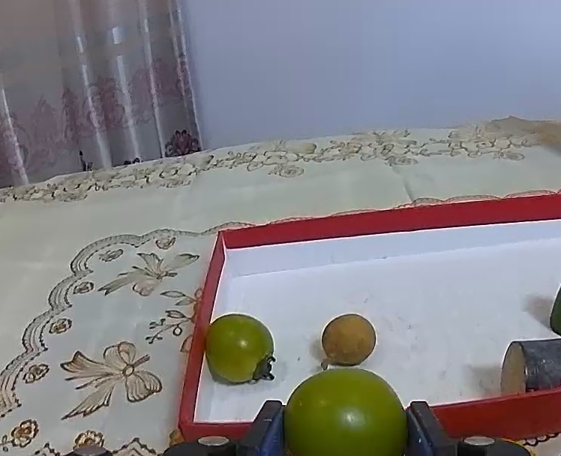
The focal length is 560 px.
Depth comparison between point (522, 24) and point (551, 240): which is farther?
Point (522, 24).
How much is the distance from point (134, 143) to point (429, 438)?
1303 millimeters.
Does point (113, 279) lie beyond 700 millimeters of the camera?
No.
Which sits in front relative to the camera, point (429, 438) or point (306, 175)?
Point (429, 438).
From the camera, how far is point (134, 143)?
1327 millimeters.
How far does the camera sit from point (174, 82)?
1393 millimeters.
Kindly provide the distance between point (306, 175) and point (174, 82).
935 millimeters.
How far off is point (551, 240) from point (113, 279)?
330 millimeters.
